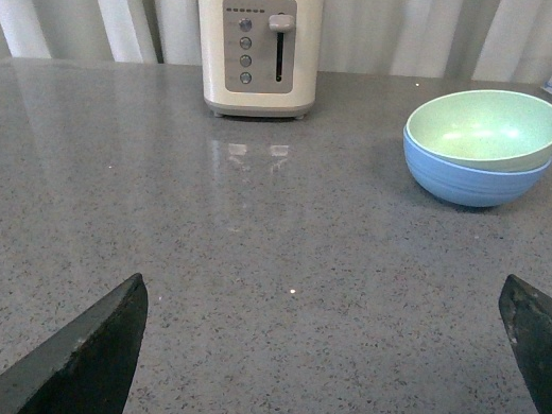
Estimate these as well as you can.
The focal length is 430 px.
the green bowl seen at (482, 130) axial distance ahead of gripper:
35 centimetres
lateral move to align with the blue bowl seen at (458, 184):
15 centimetres to the right
the green bowl seen at (482, 130) side relative to gripper (left/right):
right
